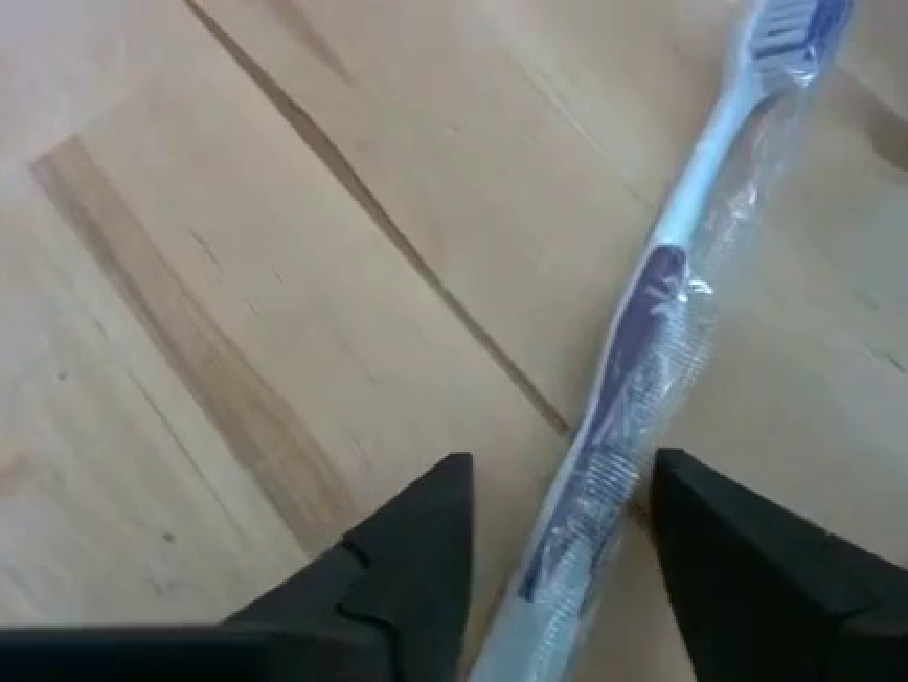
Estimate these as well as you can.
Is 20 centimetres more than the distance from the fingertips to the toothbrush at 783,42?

yes

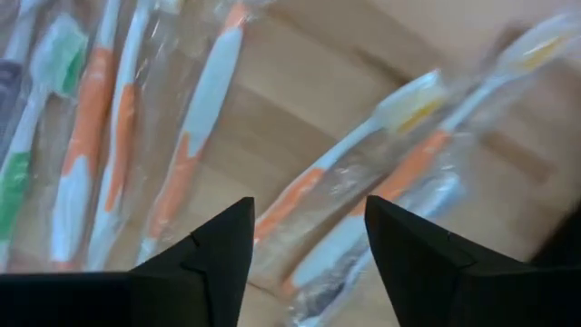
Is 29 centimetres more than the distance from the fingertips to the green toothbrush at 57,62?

yes

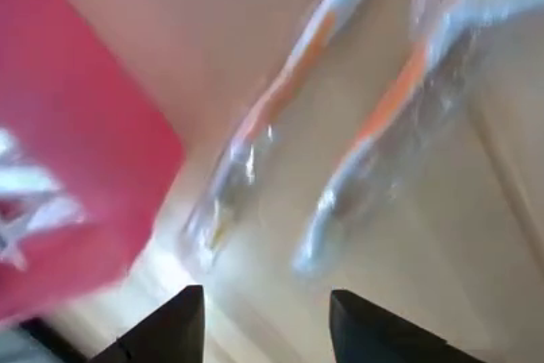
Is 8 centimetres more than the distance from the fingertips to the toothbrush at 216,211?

no

